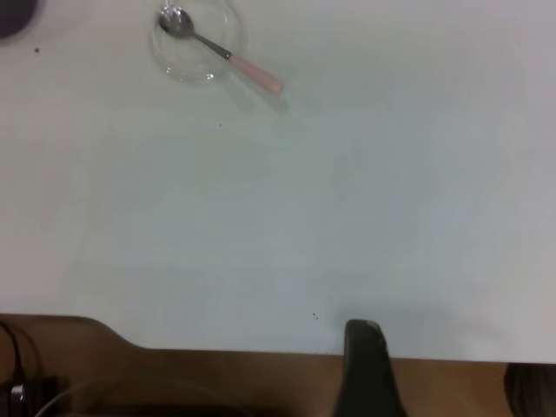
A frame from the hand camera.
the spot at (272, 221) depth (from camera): 0.455 metres
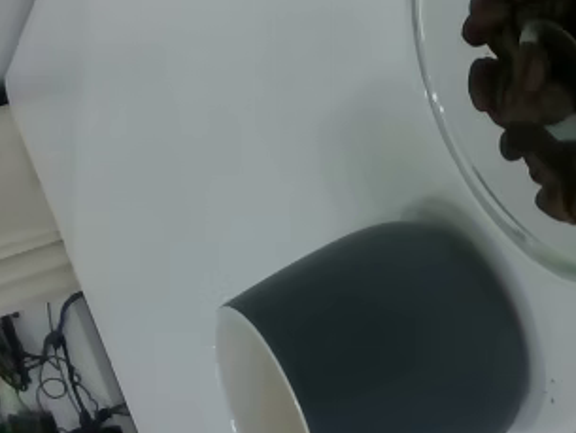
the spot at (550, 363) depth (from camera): 0.388 metres
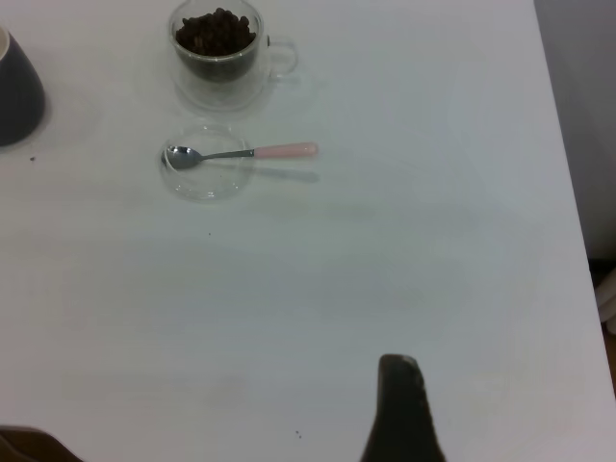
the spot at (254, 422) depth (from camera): 0.438 metres
